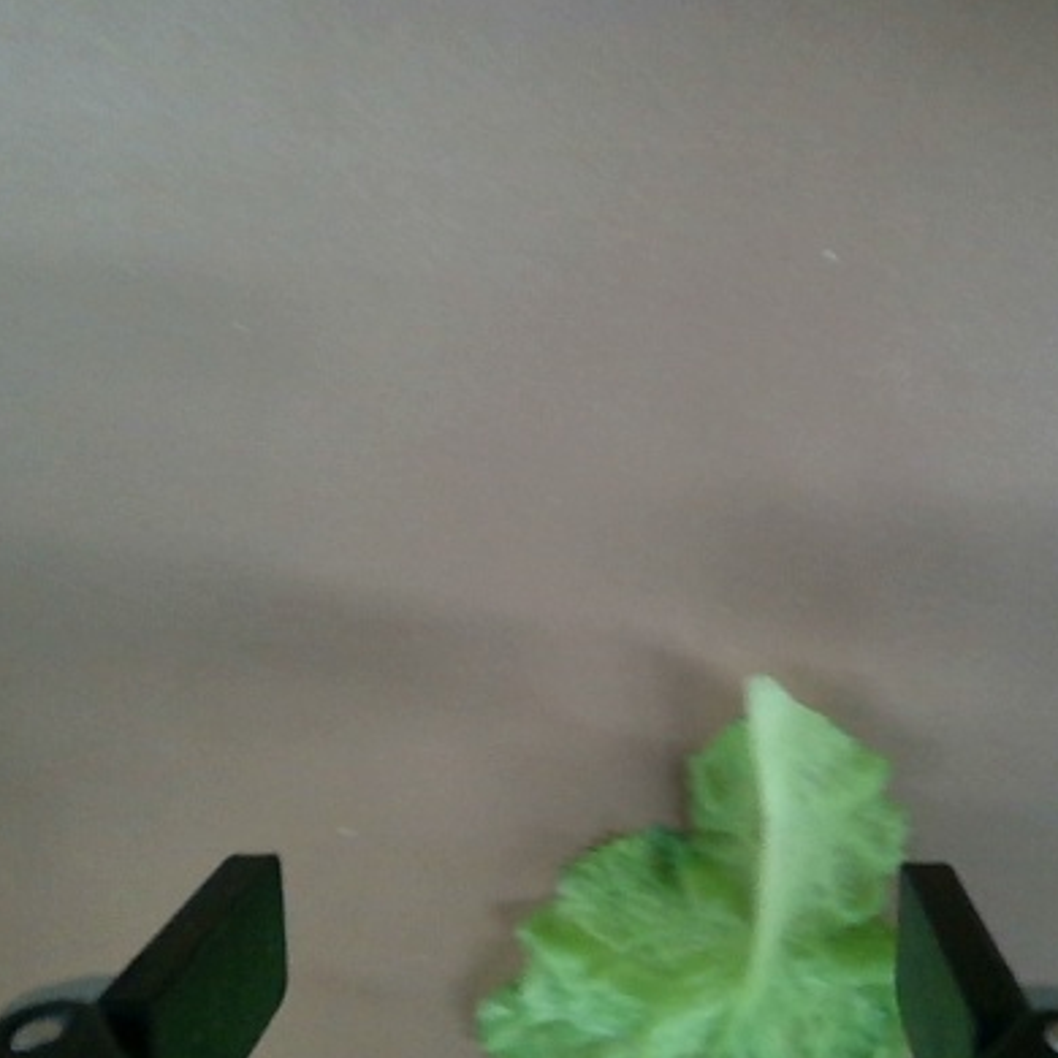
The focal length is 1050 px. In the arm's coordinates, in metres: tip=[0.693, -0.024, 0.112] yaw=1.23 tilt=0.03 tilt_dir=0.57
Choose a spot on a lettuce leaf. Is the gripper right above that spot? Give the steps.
Lettuce leaf: pixel (701, 1002)
Going straight down, the gripper lands at: (614, 674)
Error right in the image ≈ 0.021 m
Error up in the image ≈ -0.082 m
Image right, in the arm's axes = (cos(yaw), sin(yaw)) = (cos(1.23), sin(1.23)) = (0.334, 0.942)
Image up, in the arm's axes = (-sin(yaw), cos(yaw)) = (-0.942, 0.334)
Move = error right × image right + error up × image up = 0.021 × (0.334, 0.942) + (-0.082) × (-0.942, 0.334) = (0.084, -0.008) m
Target = tip + move = (0.693, -0.024) + (0.084, -0.008) = (0.777, -0.032) m
Length of the move = √(0.084² + (-0.008)²) = 0.084 m
Lined up (within 0.02 m)? 0.084 ≥ 0.02, so no
